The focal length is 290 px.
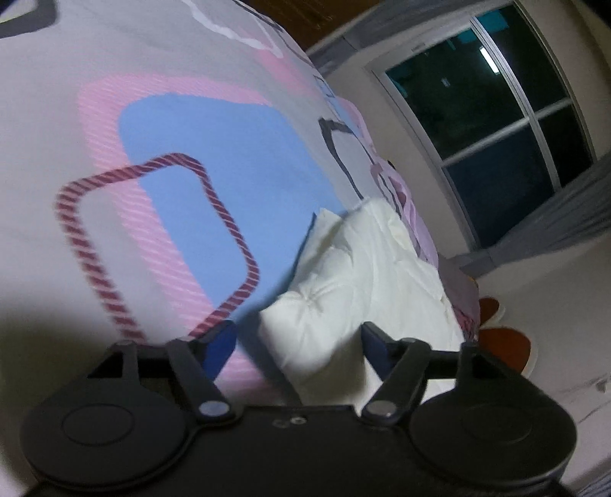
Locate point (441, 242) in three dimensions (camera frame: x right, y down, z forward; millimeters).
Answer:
(1049, -139, 1960)

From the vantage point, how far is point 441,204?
1.850 meters

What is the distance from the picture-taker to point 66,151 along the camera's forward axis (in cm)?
9.0

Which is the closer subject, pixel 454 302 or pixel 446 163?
pixel 454 302

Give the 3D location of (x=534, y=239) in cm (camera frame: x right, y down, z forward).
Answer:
(172.9, -15.7, 159.2)

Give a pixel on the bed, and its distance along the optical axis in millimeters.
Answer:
(160, 76), 154 millimeters

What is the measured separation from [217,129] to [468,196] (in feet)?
6.777

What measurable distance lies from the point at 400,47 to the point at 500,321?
2.020m

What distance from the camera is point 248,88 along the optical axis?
258 mm

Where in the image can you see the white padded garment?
[366, 279]

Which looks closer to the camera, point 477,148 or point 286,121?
point 286,121

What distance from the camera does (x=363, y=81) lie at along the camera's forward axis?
162.8 cm

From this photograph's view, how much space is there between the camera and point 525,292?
1.716 m

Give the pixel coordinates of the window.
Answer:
(493, 114)

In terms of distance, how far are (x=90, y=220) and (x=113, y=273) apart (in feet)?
0.084

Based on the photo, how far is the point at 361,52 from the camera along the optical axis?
152.0cm

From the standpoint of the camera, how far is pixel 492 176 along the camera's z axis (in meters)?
1.648

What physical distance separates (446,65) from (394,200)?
5.360 feet

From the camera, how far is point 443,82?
1498 mm

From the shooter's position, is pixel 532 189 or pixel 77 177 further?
pixel 532 189
